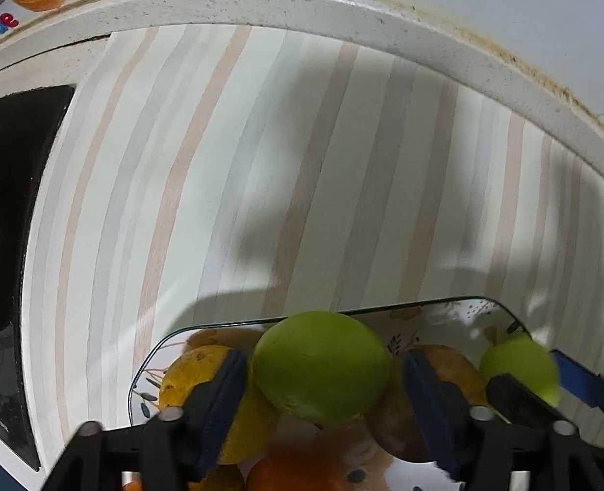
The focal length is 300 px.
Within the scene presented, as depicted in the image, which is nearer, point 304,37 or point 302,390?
point 302,390

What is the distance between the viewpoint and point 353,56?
18.6 cm

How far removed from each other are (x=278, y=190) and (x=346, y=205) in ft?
0.138

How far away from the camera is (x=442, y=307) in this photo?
15.2 cm

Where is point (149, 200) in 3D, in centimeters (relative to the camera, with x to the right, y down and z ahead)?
(-10.1, -3.1, 18.1)

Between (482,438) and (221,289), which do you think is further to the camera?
(221,289)

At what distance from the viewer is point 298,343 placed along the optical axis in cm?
11.0

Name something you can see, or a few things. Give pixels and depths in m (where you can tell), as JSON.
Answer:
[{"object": "speckled yellow orange", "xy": [194, 378]}, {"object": "large green apple", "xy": [322, 366], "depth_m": 0.106}, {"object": "brownish fruit", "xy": [395, 427], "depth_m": 0.118}, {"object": "striped counter", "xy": [273, 162], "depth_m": 0.182}, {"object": "glass plate", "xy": [150, 363]}]

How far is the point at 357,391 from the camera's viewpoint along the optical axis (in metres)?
0.108

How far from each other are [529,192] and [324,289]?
0.579 feet

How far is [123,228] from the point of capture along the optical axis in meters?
0.180

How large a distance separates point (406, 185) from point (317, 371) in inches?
5.12

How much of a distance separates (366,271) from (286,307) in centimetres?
5.4

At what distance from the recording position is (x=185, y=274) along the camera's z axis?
0.587 ft

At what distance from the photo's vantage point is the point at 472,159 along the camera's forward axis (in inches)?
7.21

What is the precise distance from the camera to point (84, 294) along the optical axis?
0.584 feet

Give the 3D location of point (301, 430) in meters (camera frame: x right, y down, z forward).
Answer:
(-0.002, 0.118, 0.167)

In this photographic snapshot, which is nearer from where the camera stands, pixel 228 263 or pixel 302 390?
pixel 302 390
